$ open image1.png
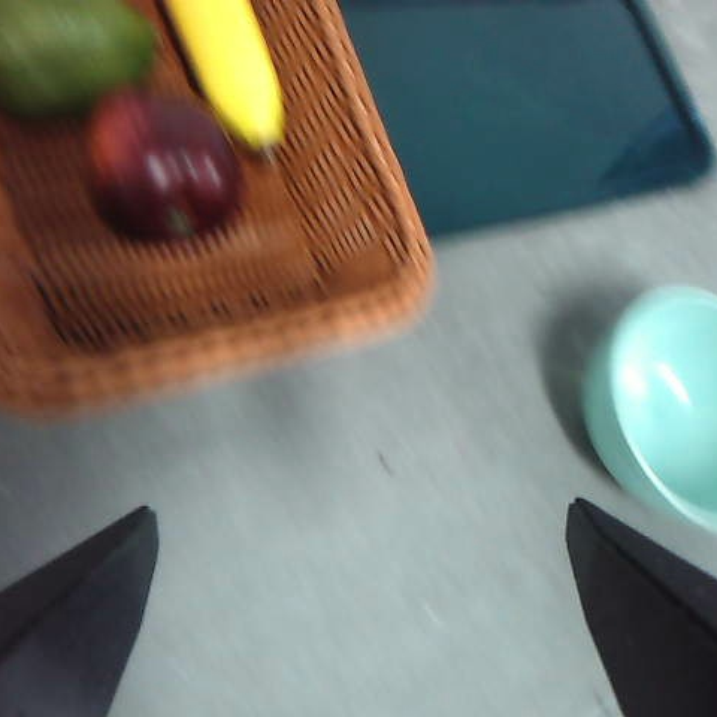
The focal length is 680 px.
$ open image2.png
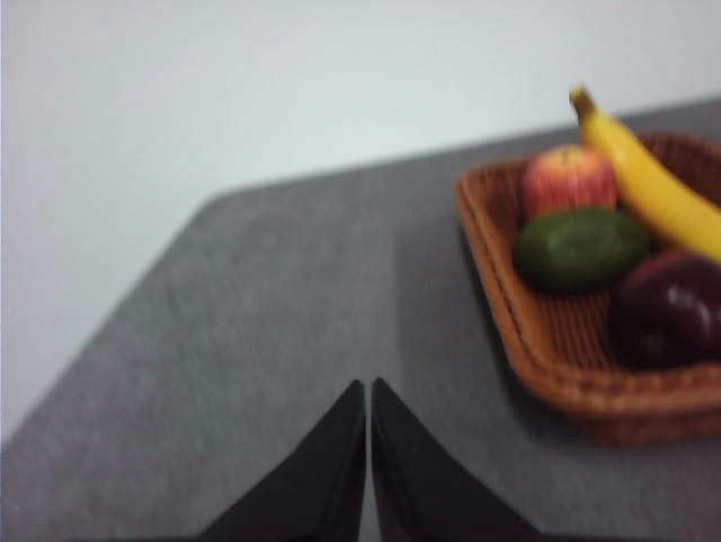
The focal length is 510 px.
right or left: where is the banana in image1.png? Left.
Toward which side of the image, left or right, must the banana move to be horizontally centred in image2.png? Left.
